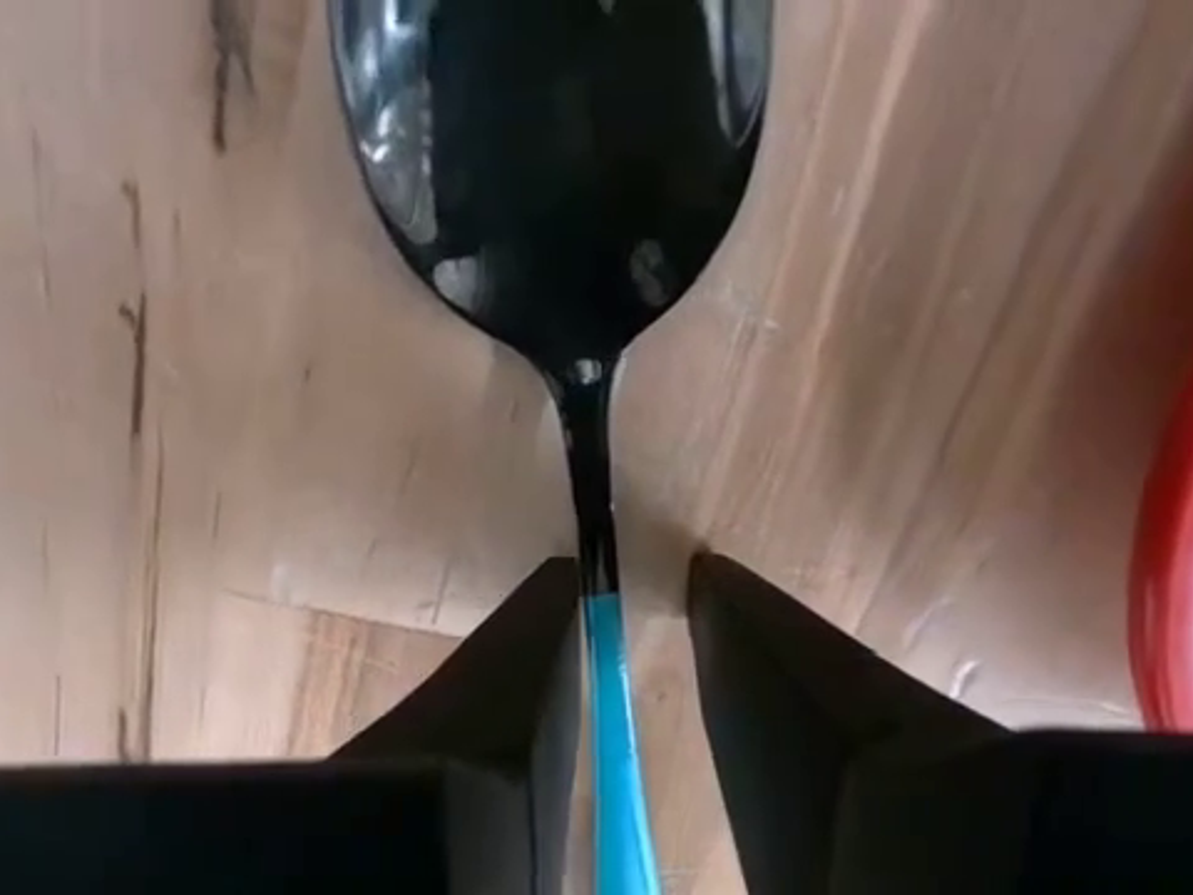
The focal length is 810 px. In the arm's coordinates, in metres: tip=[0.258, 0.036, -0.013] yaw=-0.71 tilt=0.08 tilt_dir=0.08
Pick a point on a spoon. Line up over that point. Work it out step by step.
Spoon: pixel (580, 299)
Going straight down, the gripper lands at: (632, 585)
Offset right in the image ≈ -0.008 m
Offset up in the image ≈ 0.039 m
Image right, in the arm's axes = (cos(yaw), sin(yaw)) = (cos(-0.71), sin(-0.71)) = (0.758, -0.652)
Image up, in the arm's axes = (-sin(yaw), cos(yaw)) = (0.652, 0.758)
Move = offset right × image right + offset up × image up = -0.008 × (0.758, -0.652) + 0.039 × (0.652, 0.758) = (0.019, 0.035) m
Goal = tip + move = (0.258, 0.036) + (0.019, 0.035) = (0.277, 0.071) m
Length of the move = √(0.019² + 0.035²) = 0.040 m
Lined up to begin with (within 0.02 m)? 0.040 ≥ 0.02, so no
